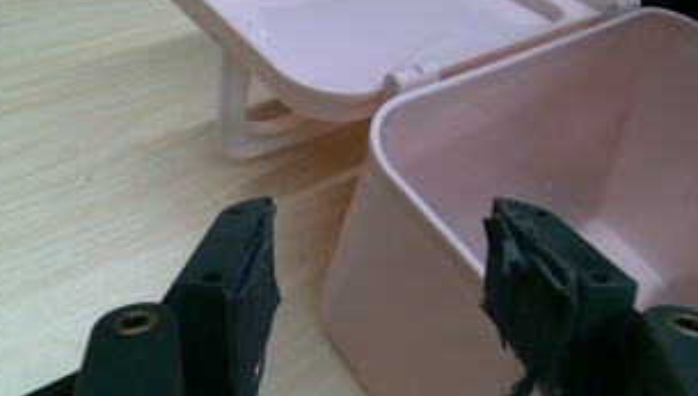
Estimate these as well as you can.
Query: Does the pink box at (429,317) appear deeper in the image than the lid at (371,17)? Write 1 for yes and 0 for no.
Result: 0
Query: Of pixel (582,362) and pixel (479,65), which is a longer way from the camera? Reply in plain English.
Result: Pixel (479,65) is deeper.
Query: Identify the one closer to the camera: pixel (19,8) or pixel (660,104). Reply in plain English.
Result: Looks like pixel (660,104).
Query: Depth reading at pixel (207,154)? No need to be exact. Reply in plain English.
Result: Roughly 0.30 meters.
